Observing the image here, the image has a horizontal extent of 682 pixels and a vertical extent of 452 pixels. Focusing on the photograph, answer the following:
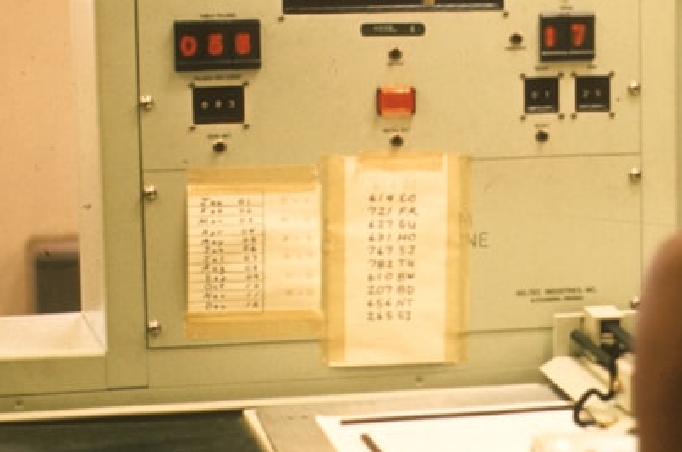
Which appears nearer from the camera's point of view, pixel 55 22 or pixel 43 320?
pixel 43 320

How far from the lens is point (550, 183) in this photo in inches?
84.8

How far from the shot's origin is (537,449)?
1456mm

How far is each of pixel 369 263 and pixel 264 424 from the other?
0.75 feet

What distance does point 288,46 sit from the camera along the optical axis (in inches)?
81.9

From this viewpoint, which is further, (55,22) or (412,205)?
(55,22)

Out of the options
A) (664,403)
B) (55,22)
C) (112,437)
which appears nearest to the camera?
(664,403)

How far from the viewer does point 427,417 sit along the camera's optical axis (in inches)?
79.3

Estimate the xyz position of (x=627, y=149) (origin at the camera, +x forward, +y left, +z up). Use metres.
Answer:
(2.16, -0.33, 0.09)

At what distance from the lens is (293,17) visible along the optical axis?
2079 millimetres

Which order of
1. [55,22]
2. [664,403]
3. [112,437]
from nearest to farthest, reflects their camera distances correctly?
[664,403], [112,437], [55,22]

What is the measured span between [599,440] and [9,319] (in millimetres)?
1137

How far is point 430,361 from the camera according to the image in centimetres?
214

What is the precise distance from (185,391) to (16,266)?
85.7 inches

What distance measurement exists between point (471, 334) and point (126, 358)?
395 millimetres

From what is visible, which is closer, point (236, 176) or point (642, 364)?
point (642, 364)

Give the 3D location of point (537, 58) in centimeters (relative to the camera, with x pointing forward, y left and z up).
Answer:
(213, -23, 19)

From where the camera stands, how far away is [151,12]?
205 centimetres

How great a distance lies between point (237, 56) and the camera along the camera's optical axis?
2.07 metres

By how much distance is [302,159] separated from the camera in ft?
6.88

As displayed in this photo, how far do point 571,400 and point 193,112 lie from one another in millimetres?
527

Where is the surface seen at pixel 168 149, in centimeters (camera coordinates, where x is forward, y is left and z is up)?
(207, 19, 8)

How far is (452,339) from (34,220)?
2234 mm
